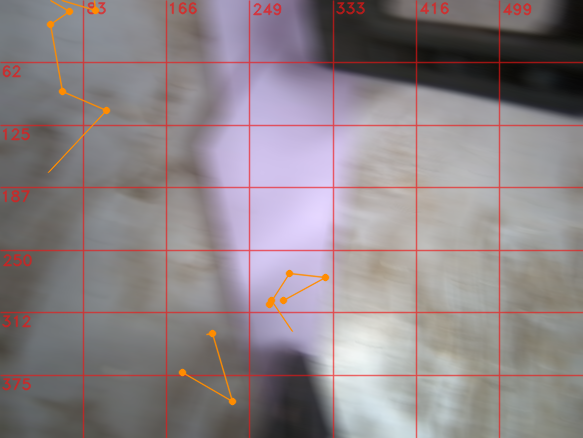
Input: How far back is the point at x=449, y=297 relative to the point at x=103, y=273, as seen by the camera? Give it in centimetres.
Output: Around 3.4 centimeters
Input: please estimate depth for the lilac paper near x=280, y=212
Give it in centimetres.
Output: Around 10.4 centimeters
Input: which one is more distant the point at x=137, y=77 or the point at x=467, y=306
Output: The point at x=467, y=306
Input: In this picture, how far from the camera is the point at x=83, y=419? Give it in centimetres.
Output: Around 7.9 centimeters
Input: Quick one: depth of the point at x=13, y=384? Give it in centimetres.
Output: Around 7.7 centimeters
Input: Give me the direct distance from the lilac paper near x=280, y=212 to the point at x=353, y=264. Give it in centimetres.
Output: Around 4.0 centimeters
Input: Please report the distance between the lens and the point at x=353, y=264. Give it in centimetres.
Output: Around 11.1 centimeters
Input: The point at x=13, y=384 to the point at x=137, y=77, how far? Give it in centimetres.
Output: Around 10.5 centimeters
